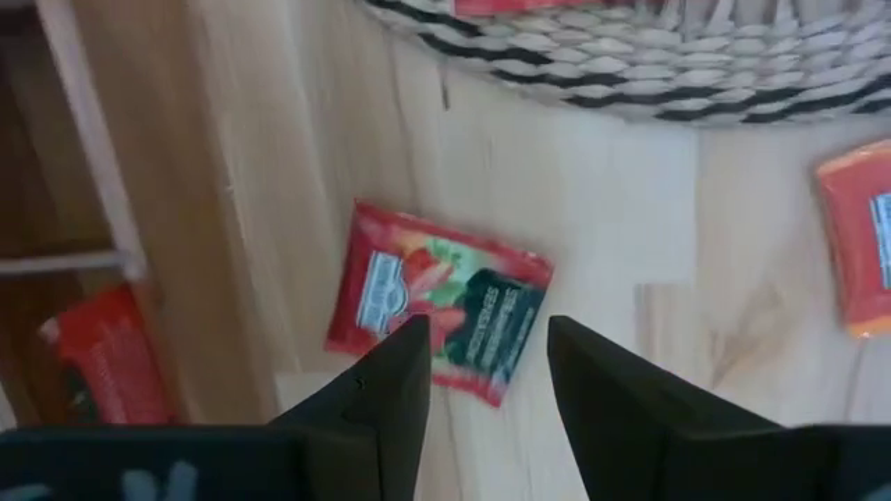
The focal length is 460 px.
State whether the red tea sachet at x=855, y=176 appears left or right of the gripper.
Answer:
Right.
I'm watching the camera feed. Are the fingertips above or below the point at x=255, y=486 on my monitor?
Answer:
In the camera image, the fingertips are above the point at x=255, y=486.
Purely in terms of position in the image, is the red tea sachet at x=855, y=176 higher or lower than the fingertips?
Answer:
The red tea sachet at x=855, y=176 is higher in the image.
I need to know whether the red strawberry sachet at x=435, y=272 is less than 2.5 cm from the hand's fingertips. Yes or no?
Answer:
No
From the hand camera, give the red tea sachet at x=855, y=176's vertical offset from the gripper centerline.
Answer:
About 2.9 cm up.
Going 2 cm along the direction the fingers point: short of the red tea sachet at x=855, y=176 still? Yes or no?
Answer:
Yes
